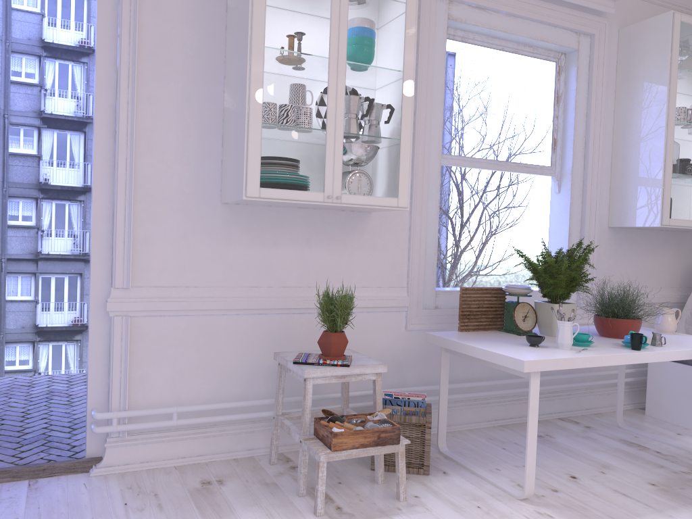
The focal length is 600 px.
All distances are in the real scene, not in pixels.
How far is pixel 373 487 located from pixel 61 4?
5213mm

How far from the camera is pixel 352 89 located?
2.73m

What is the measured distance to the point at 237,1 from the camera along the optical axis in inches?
106

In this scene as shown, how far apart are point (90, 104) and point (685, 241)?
17.2 feet

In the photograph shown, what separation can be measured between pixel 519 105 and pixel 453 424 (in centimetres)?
203

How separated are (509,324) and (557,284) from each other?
0.33 m

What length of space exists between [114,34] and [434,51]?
5.61 feet

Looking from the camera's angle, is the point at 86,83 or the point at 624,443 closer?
the point at 624,443

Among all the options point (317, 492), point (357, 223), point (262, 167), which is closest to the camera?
point (317, 492)

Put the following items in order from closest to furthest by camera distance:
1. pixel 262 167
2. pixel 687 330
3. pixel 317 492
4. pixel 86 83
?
pixel 317 492, pixel 262 167, pixel 687 330, pixel 86 83

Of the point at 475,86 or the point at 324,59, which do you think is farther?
the point at 475,86

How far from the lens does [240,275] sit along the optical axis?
295 centimetres

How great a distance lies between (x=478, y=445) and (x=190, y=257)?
182 cm

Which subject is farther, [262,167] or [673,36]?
[673,36]

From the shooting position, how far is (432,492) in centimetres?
260

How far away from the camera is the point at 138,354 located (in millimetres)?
2759

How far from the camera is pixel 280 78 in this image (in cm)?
258

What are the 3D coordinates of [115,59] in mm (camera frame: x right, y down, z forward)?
(-1041, -901, 2703)

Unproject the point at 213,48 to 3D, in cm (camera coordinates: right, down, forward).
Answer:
(-63, -100, 284)

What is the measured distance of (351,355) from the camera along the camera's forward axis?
2736 mm

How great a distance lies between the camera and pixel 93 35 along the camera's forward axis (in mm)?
5653

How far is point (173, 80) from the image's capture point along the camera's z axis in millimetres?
2769

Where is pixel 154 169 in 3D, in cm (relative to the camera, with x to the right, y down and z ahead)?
(-88, -41, 275)
